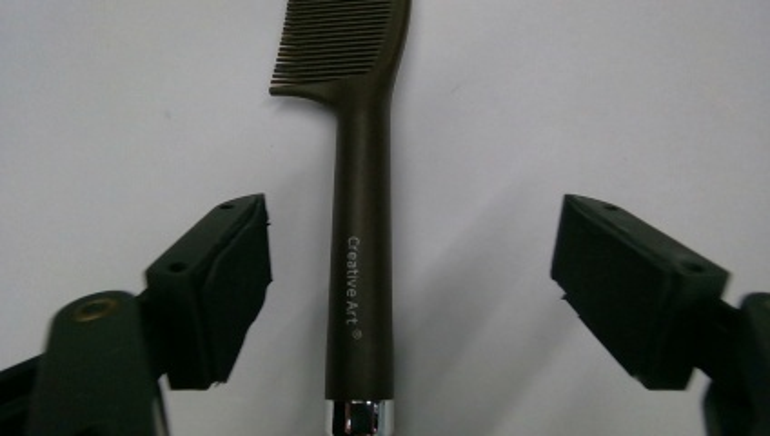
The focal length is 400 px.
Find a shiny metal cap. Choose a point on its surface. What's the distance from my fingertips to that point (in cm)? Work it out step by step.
Where the fingertips would meet: pixel (420, 225), depth ≈ 11.2 cm
Shiny metal cap: pixel (356, 418), depth ≈ 9.8 cm
Ahead = object depth - fingertip depth = 9.8 - 11.2 = -1.4 cm
Right of the fingertips ≈ -1.7 cm
Down from the fingertips ≈ 4.8 cm
Total distance = √(ahead² + right² + down²) = √((-1.4)² + (-1.7)² + 4.8²) = 5.3 cm
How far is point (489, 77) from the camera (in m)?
0.155
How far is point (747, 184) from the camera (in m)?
0.141
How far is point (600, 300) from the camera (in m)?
0.083
